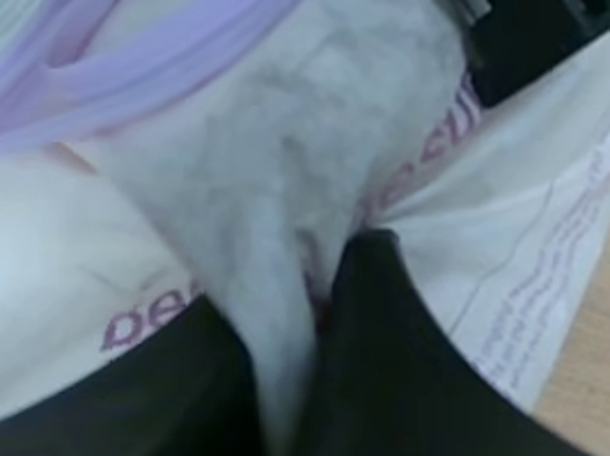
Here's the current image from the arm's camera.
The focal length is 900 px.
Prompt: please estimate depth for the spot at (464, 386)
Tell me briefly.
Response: About 3.4 in.

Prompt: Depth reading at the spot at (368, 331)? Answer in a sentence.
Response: It's roughly 3.9 in from the lens.

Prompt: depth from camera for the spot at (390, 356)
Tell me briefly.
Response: About 3.7 in.

